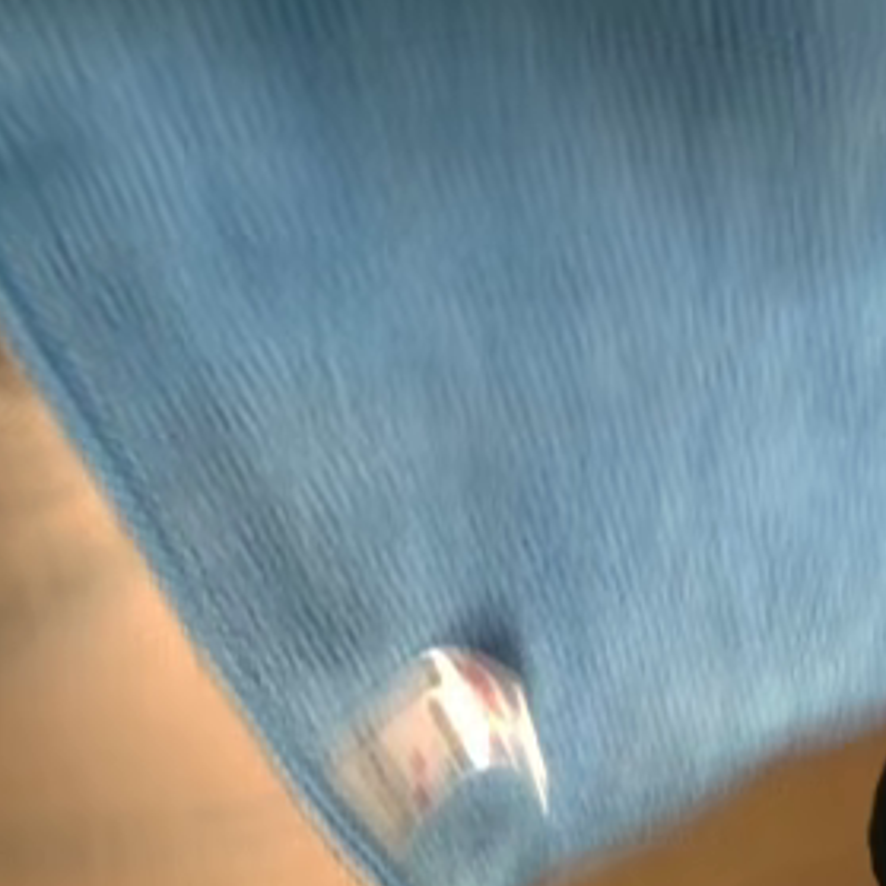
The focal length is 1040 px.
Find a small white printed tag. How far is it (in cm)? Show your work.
Position in the image: (446, 731)
Edges: (334, 771), (530, 716)
Span in pixels = sqrt((530 - 334)**2 + (771 - 716)**2) = 204 px
True span ~ 3.2 cm
Depth = focal length * true span / span in pixels = 1040 * 3.2 / 204 = 16.3 cm
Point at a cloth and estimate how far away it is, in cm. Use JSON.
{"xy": [674, 239], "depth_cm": 13.0}
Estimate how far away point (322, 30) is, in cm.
11.0
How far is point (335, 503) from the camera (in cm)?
13.9
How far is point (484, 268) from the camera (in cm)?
12.7
